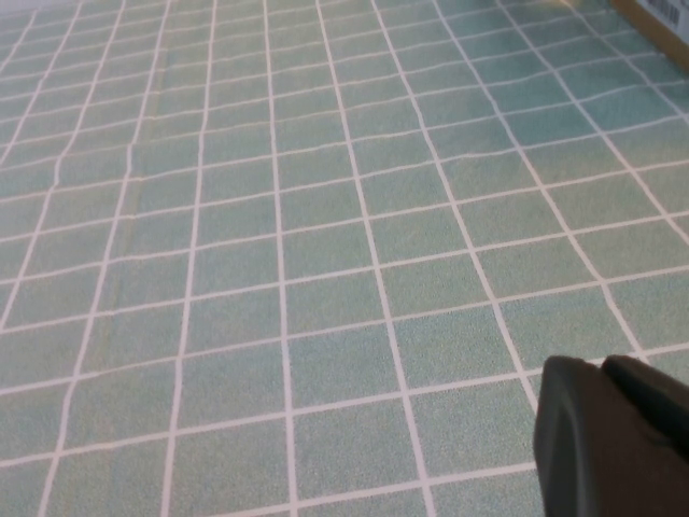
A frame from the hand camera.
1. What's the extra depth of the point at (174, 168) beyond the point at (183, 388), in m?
about 0.139 metres
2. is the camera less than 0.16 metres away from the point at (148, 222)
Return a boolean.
false
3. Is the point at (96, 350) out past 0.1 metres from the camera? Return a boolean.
true
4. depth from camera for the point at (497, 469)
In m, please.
about 0.233 metres
